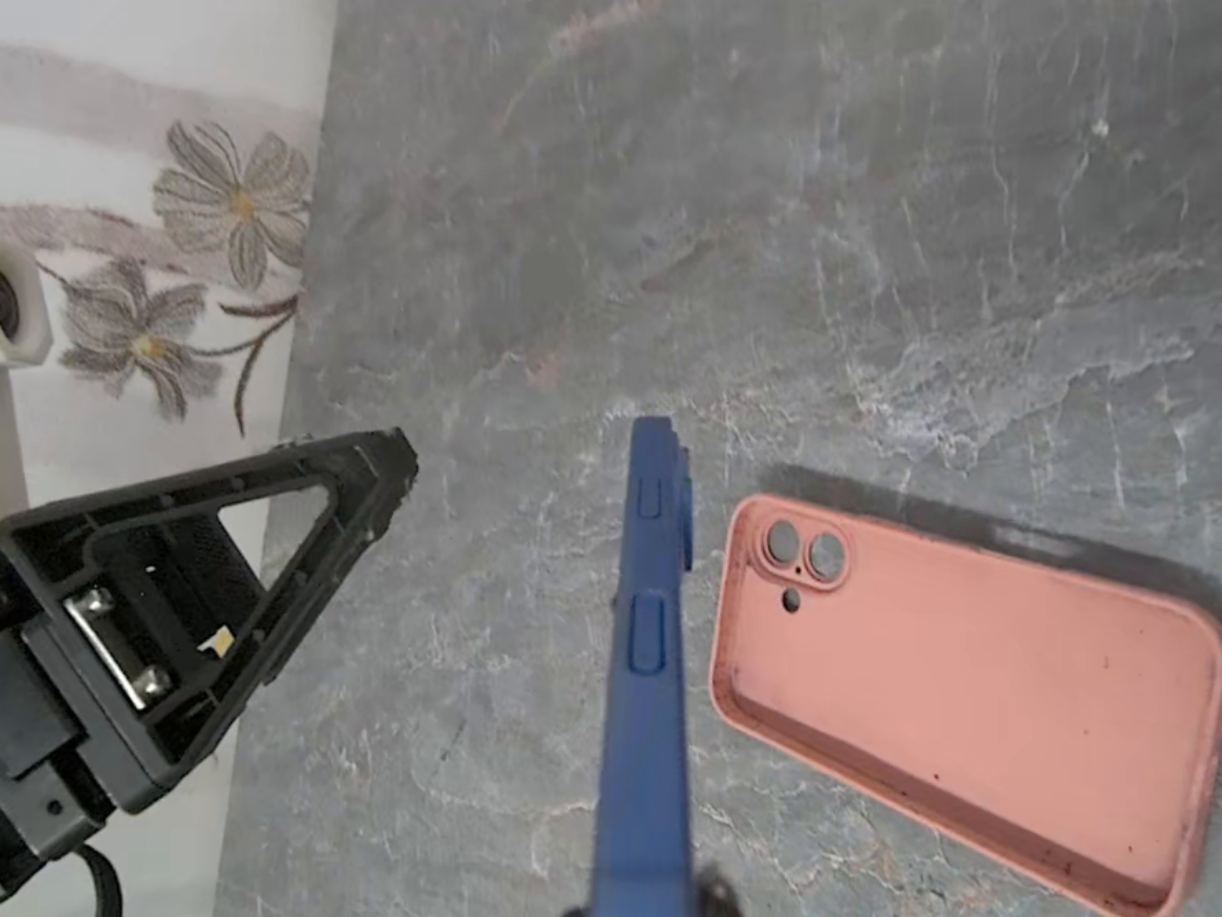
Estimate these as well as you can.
Query: Looking at the picture, what's the actual width of the pink phone case located at <978, 699> in millimeters? Roughly is fine. Leave out the unit.
Result: 75
Query: Actual length of the pink phone case located at <978, 699>, please. I need it in millimeters. Roughly is fine. Leave out the unit.
Result: 150
